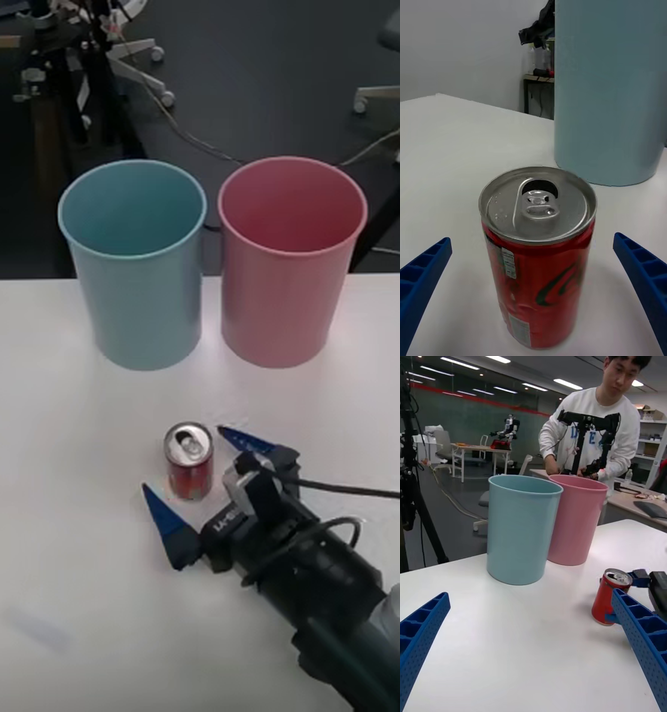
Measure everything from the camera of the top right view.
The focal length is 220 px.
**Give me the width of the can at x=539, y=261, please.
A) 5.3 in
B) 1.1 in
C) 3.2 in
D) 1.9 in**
D) 1.9 in

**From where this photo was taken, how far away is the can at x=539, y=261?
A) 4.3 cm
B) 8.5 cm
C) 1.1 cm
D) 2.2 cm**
B) 8.5 cm

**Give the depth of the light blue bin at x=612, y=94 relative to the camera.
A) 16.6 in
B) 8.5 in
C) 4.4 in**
B) 8.5 in

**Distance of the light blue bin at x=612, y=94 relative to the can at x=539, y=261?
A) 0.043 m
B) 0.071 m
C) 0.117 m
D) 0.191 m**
D) 0.191 m

